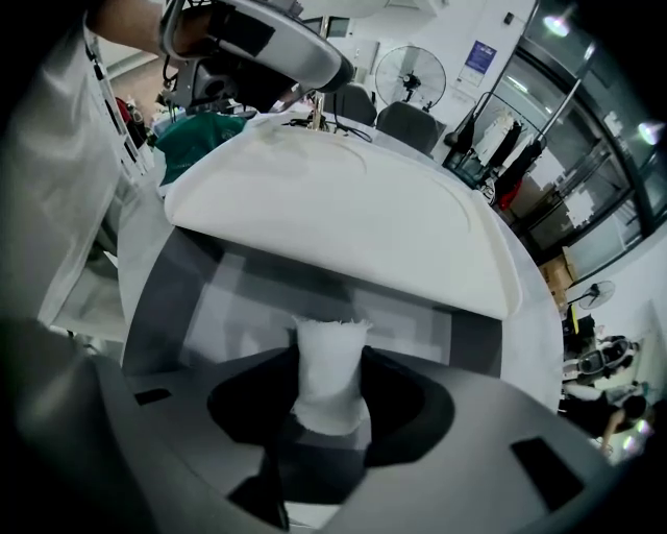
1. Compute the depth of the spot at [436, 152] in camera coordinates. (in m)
1.775 m
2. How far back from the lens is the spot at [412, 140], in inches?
31.3 in
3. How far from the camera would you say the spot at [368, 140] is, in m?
0.315 m
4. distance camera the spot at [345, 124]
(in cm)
35.5 cm
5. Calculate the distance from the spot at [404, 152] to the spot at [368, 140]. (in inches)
3.9 in
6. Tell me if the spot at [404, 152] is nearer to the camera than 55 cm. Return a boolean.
true
